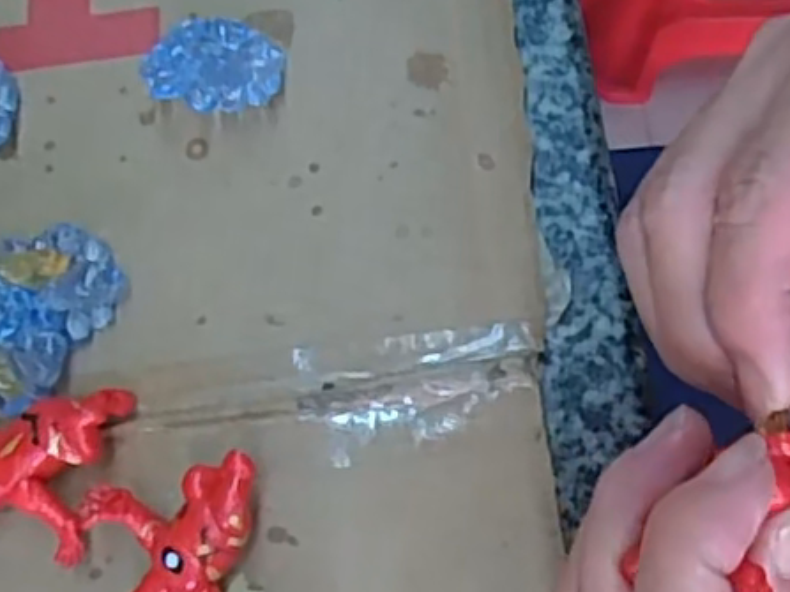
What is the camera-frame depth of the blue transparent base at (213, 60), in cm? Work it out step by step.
Opposite edges: (141, 65), (286, 65)
Real size across the view ≈ 3.9 cm
Size in pixels = 286 − 141 = 145 px
Focal length ≈ 1020 px
Distance = focal length × real size ÷ size in pixels = 1020 × 3.9 ÷ 145 = 27.4 cm
